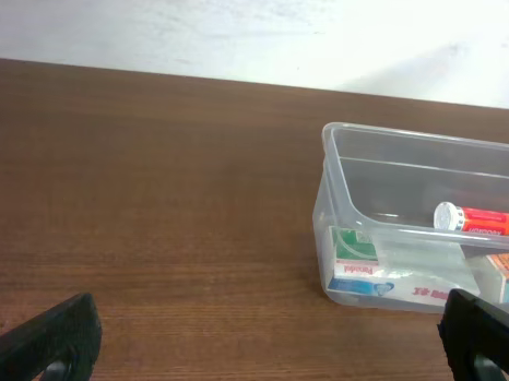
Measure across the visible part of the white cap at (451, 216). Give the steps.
Actual size ≈ 2.8 cm
Edges: (434, 216), (463, 216)
Size in pixels = 463 - 434 = 29 px
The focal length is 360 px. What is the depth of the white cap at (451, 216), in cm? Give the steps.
Depth = focal length * actual size / size in pixels = 360 * 2.8 / 29 = 34.8 cm
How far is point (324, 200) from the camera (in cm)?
29.4
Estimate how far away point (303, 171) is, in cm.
42.4
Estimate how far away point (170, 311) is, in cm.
26.0
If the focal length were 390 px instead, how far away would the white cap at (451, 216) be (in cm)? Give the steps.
Depth = focal length * actual size / size in pixels = 390 * 2.8 / 29 = 37.7 cm
